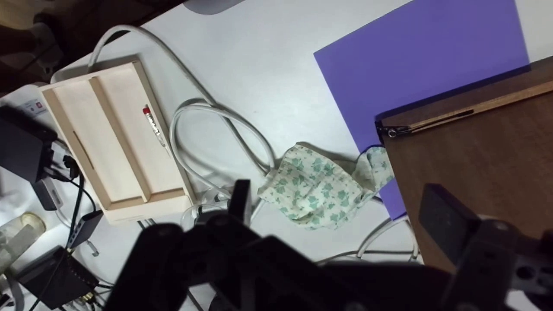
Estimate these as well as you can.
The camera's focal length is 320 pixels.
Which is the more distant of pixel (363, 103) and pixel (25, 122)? Pixel (25, 122).
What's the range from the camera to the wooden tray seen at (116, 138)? 57.1 cm.
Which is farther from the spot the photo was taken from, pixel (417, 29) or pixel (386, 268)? Pixel (417, 29).
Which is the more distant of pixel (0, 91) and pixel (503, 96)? Pixel (0, 91).
